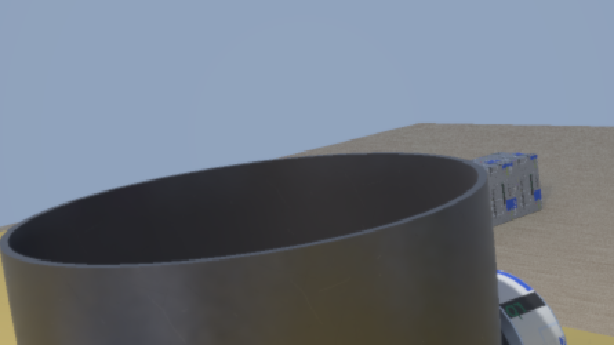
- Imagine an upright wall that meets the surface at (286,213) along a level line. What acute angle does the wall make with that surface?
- 1 degree.
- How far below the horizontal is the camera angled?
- 10 degrees.
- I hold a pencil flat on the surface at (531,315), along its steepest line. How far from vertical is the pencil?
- 42 degrees.
